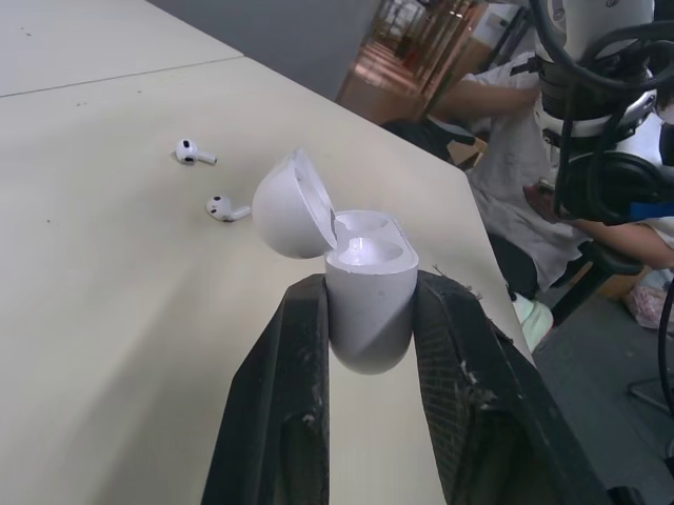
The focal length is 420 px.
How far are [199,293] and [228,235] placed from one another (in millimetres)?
54

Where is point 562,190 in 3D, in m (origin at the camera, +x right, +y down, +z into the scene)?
(0.156, -0.043, 0.286)

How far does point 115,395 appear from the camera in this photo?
148mm

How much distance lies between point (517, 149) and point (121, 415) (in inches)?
38.68

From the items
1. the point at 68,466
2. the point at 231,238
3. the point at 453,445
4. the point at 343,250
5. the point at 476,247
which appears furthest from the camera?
the point at 476,247

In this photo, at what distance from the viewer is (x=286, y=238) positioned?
3.57 inches

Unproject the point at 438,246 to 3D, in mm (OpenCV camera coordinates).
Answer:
(94, -6, 387)

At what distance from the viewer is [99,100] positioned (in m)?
0.306

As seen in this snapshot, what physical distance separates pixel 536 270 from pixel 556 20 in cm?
80.8

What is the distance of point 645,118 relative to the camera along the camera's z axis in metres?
0.254

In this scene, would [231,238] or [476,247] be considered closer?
[231,238]

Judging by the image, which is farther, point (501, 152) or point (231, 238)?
point (501, 152)

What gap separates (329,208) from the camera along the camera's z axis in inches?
3.79

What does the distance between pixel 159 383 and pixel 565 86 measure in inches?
10.48

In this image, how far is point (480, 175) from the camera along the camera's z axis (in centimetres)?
99.8

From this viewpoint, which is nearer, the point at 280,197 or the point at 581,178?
the point at 280,197

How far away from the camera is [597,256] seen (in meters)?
0.888

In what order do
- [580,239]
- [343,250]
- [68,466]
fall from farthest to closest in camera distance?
1. [580,239]
2. [68,466]
3. [343,250]

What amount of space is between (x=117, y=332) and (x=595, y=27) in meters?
0.278

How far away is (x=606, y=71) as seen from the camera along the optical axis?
8.99 inches

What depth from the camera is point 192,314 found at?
19.2 centimetres

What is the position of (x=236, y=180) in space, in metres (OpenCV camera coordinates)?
(-0.074, -0.054, 0.305)
